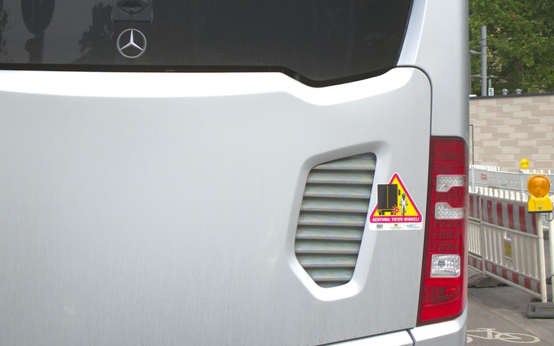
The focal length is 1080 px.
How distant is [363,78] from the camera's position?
3.87 metres

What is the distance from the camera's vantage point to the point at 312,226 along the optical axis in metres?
3.85

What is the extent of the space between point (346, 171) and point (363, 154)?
0.30 feet

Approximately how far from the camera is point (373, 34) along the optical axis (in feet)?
12.5

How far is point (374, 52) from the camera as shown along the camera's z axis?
387 centimetres

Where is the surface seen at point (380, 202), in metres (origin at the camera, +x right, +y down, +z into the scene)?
(0.37, 0.10, 3.85)

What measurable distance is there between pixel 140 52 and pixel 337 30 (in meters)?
0.70

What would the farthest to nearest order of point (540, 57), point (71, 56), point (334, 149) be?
point (540, 57) → point (334, 149) → point (71, 56)

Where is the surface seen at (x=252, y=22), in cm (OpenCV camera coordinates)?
(-9, -53, 382)

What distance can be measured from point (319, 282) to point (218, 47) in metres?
0.91

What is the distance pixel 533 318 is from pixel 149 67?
23.3 ft

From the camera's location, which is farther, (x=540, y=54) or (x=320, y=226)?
(x=540, y=54)

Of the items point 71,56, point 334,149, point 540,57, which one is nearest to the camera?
point 71,56

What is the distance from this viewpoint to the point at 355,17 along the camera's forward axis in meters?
3.80

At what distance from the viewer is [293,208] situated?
150 inches

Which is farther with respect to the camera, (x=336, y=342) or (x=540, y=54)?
(x=540, y=54)

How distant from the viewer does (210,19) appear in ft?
12.6

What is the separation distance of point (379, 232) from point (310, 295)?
0.33m

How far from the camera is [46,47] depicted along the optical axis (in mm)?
3748

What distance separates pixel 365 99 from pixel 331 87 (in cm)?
13

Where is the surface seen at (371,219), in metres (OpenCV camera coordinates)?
(0.33, 0.16, 3.83)

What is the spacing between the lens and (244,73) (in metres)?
3.83

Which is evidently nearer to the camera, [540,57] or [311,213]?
[311,213]
